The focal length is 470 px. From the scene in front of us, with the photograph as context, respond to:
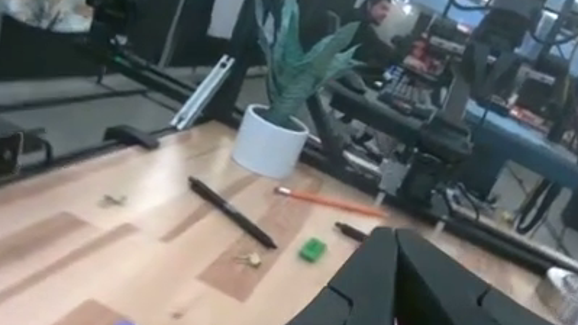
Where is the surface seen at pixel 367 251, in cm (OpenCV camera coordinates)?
(1.5, 1.7, 8.9)

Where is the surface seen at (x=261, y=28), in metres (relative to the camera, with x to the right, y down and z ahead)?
(-0.035, -0.179, 0.642)

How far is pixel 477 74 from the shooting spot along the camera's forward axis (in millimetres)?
579

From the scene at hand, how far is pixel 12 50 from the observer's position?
8.612 feet

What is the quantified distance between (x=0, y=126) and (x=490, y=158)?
1.161m

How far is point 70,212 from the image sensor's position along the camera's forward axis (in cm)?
43.9

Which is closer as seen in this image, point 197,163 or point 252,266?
point 252,266

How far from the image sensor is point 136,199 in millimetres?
496

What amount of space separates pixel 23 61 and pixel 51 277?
9.042 feet

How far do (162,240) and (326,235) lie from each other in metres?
0.207

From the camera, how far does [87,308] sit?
342mm

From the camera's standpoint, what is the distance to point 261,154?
669 mm

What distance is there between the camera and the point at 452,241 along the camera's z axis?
28.06 inches

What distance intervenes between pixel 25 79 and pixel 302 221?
270.8 cm

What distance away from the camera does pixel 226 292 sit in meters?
0.410

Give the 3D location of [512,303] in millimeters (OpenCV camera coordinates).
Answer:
(33, 21, 66)

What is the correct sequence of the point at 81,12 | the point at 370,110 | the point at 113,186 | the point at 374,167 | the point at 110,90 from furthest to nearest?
the point at 110,90 > the point at 81,12 > the point at 370,110 > the point at 374,167 > the point at 113,186

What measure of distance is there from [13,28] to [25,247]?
257.7 cm

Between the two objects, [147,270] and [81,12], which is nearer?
[147,270]

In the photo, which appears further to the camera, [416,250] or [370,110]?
[370,110]

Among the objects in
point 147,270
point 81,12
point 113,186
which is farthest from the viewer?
point 81,12

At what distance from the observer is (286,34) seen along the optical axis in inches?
26.04

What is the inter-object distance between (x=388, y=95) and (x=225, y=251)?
98.7cm
